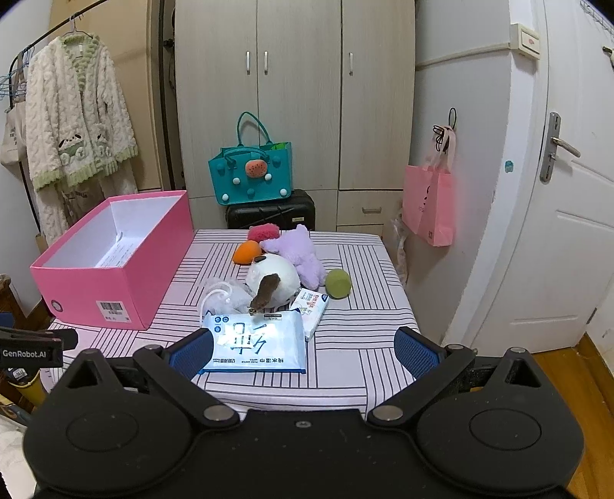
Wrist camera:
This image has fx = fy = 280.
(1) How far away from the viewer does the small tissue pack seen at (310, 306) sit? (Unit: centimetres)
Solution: Around 38.7 cm.
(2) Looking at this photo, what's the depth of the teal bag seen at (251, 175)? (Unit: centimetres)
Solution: Depth: 99.4 cm.
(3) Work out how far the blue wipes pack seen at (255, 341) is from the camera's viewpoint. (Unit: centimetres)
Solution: The blue wipes pack seen at (255, 341) sits about 32.8 cm away.
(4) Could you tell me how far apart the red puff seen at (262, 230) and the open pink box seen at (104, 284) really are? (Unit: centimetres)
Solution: It's about 28.9 cm.
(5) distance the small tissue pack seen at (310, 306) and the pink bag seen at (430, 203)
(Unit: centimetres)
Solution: 76.8 cm or so.
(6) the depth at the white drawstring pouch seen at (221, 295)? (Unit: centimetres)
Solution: Maybe 37.0 cm.
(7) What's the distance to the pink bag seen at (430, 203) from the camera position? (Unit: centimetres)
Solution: Estimated at 94.1 cm.
